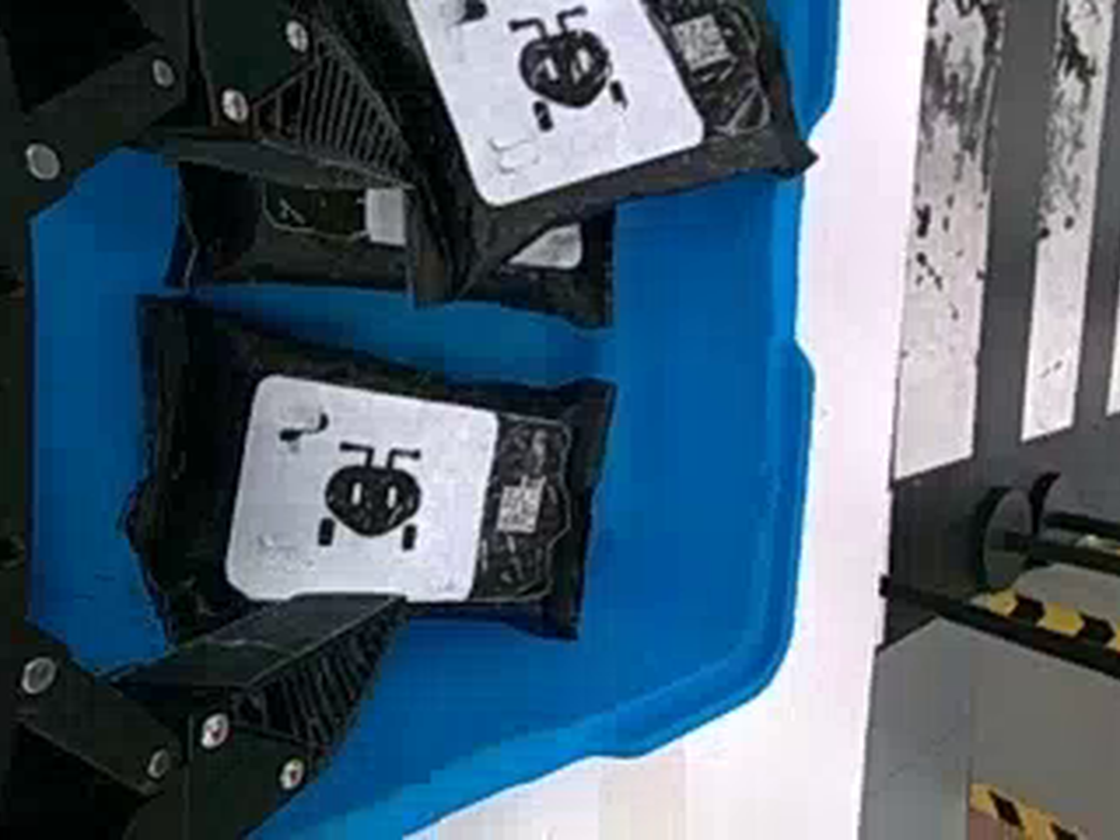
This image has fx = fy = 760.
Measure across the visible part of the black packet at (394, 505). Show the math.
Physical size: about 12.1 cm
Opposite edges: (151, 466), (587, 536)
Size in pixels = sqrt((587 - 151)^2 + (536 - 466)^2) = 442 px
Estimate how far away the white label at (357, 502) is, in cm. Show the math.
Physical size: about 6.4 cm
Opposite edges: (239, 483), (480, 522)
Size in pixels = sqrt((480 - 239)^2 + (522 - 483)^2) = 244 px
Distance = focal length * physical size / size in pixels = 760 * 6.4 / 244 = 19.9 cm
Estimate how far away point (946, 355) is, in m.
1.985
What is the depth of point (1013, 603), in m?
2.306
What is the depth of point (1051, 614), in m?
2.222
